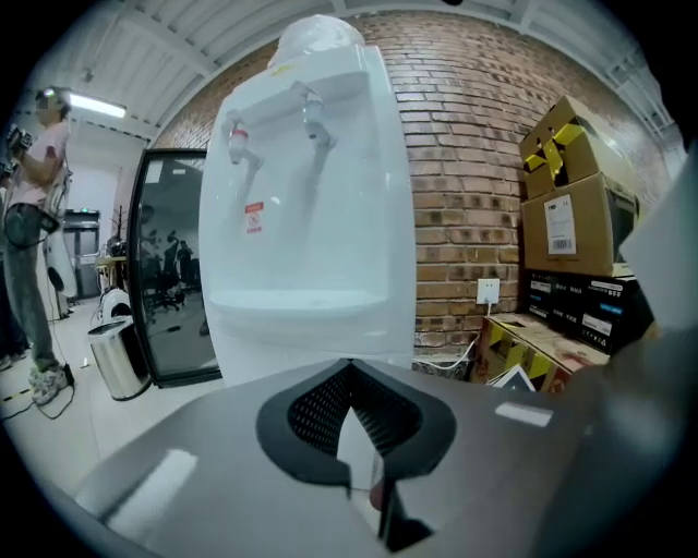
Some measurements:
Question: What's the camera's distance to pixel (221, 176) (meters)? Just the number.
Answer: 0.20

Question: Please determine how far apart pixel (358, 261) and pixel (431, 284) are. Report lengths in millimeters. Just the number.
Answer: 441

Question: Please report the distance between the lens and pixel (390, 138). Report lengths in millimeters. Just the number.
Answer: 135

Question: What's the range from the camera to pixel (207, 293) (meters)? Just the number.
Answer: 0.20

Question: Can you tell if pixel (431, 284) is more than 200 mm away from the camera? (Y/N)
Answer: Y.

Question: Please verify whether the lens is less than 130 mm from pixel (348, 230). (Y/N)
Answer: N.

